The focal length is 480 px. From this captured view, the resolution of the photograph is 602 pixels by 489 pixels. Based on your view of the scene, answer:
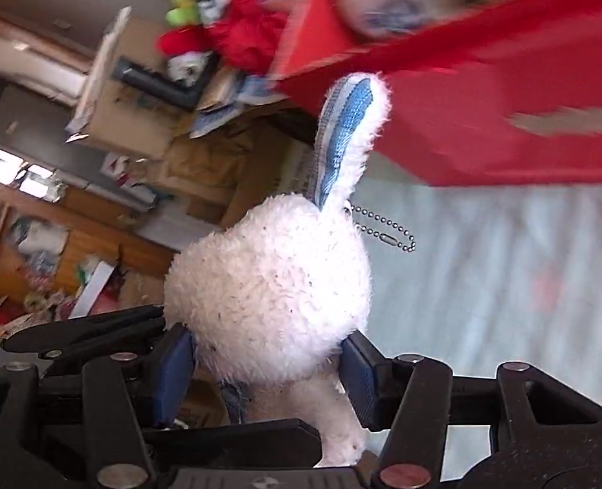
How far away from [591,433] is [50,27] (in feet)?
8.509

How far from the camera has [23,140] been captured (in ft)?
11.219

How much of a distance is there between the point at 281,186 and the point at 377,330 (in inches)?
45.72

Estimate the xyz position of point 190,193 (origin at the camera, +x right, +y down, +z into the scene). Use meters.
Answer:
(-0.303, -0.141, 1.303)

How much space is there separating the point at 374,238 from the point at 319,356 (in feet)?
0.689

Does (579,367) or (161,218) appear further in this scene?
(161,218)

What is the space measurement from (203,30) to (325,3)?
79.9 centimetres

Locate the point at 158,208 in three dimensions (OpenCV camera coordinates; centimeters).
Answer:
(-102.0, -25.3, 335.3)

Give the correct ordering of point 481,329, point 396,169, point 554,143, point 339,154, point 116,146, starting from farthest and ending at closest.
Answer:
point 116,146
point 396,169
point 481,329
point 554,143
point 339,154

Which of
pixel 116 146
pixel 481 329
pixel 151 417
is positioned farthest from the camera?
pixel 116 146

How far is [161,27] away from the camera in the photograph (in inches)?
45.56

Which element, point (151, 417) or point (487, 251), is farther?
point (487, 251)

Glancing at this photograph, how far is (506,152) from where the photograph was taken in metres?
0.193

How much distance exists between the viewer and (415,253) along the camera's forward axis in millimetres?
289

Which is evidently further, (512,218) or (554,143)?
(512,218)

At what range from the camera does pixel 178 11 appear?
943 millimetres

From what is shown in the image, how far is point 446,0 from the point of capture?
0.639ft

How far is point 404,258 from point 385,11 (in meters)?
0.149

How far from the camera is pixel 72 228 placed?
2.377 m

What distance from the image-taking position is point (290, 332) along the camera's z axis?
0.123 m

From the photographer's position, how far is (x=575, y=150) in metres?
0.165

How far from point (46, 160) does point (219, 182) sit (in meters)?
2.893

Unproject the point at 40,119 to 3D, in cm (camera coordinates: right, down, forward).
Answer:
(-212.0, -100.8, 343.7)
